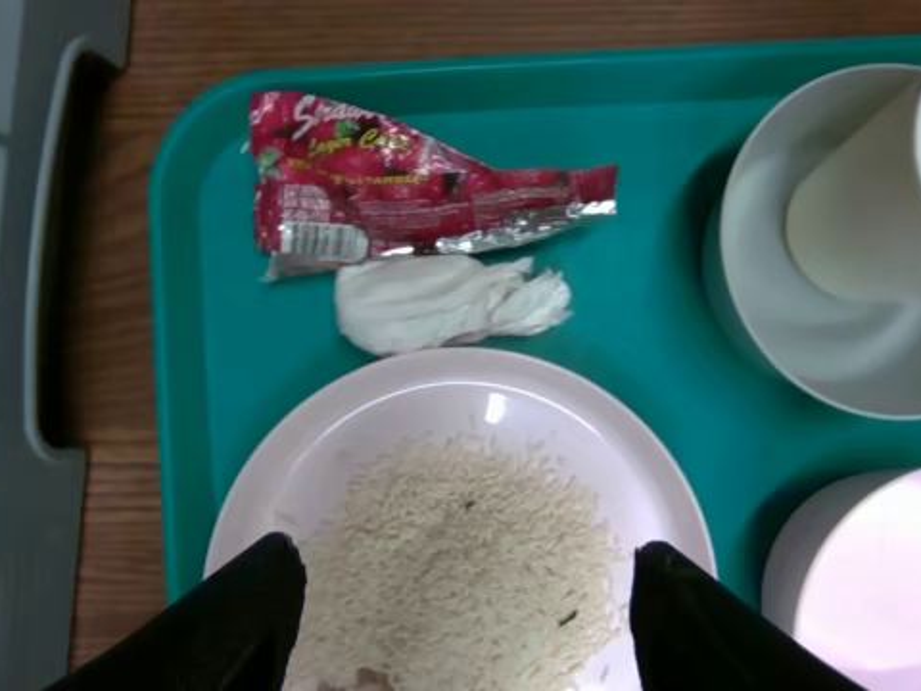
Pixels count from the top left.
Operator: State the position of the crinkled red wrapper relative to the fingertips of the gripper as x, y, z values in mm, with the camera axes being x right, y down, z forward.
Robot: (-19, -88, 123)
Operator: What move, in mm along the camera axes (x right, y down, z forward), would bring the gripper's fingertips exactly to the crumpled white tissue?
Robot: (-6, -49, 125)
